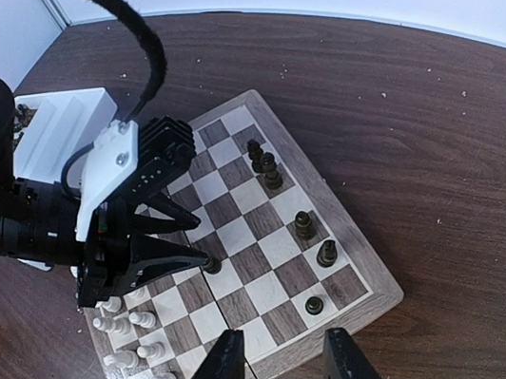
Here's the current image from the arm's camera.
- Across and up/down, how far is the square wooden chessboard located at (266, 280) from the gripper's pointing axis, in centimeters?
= 1.3 to the left; 10.9 down
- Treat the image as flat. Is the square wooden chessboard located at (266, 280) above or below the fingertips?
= above
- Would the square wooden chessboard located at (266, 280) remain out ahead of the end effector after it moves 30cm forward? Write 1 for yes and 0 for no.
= 0
